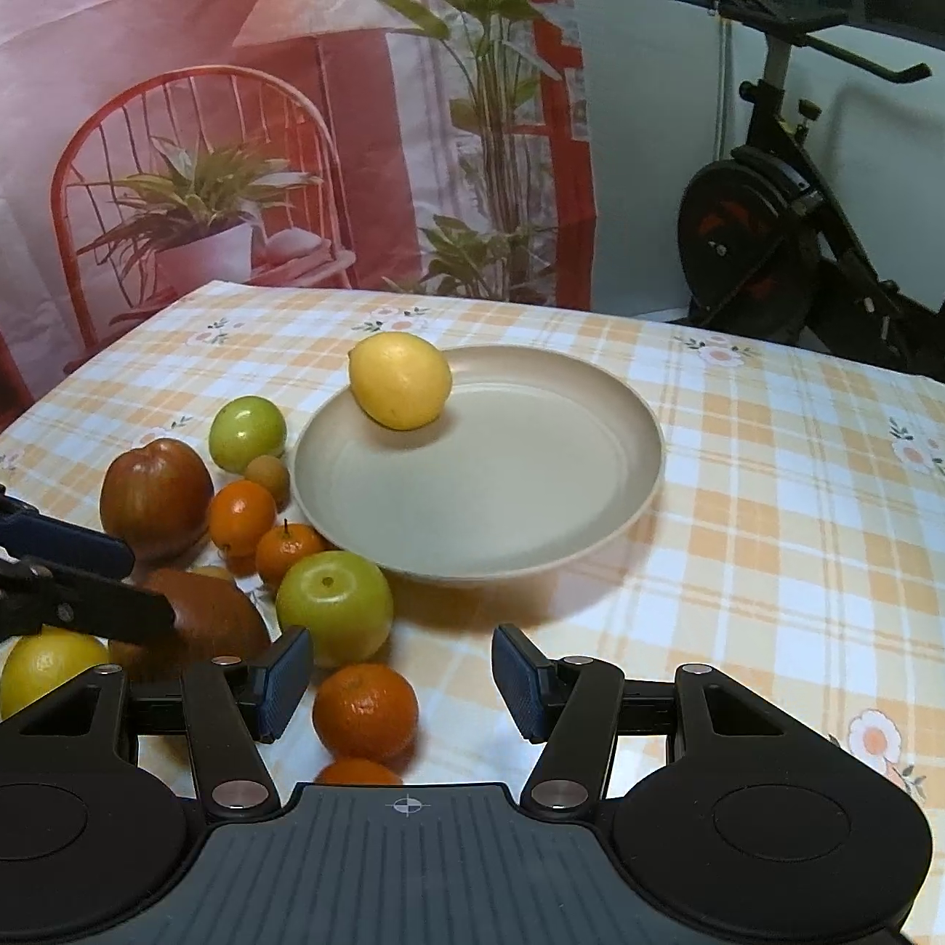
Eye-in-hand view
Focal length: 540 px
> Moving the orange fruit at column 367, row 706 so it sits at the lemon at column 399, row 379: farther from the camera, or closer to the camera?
Farther.
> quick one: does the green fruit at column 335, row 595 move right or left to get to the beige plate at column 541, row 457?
Right.
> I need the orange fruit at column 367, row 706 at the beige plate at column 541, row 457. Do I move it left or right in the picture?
Right.
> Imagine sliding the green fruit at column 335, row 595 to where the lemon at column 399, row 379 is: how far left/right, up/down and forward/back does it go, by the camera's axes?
Right 2.3 cm, up 10.4 cm and forward 9.9 cm.
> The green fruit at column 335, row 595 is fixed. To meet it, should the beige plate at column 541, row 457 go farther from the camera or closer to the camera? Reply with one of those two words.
Closer.
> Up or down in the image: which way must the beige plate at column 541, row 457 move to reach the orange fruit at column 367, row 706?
Down.
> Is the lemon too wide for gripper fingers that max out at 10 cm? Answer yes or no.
No.
